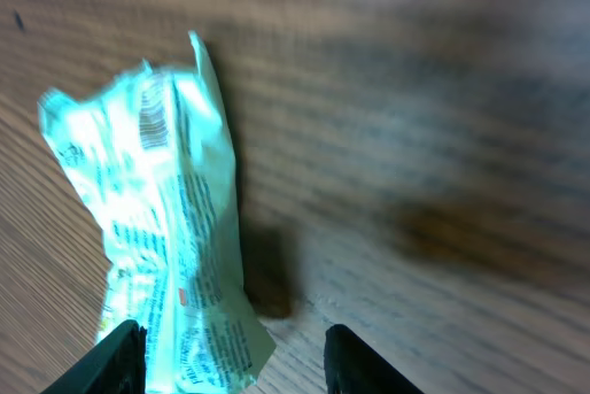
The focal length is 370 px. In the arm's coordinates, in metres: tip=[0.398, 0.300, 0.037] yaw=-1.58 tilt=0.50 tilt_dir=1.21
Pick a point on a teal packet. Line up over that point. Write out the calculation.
Teal packet: pixel (139, 143)
Spot straight below the gripper: (300, 276)
Offset right in the image ≈ -0.047 m
Offset up in the image ≈ 0.047 m
Image right, in the arm's axes = (cos(yaw), sin(yaw)) = (cos(-1.58), sin(-1.58)) = (-0.009, -1.000)
Image up, in the arm's axes = (-sin(yaw), cos(yaw)) = (1.000, -0.009)
Move = offset right × image right + offset up × image up = -0.047 × (-0.009, -1.000) + 0.047 × (1.000, -0.009) = (0.047, 0.047) m
New position = tip + move = (0.398, 0.300) + (0.047, 0.047) = (0.445, 0.347) m
Distance to move = √(0.047² + 0.047²) = 0.066 m
Lined up before moving (within 0.02 m)? 0.066 ≥ 0.02, so no
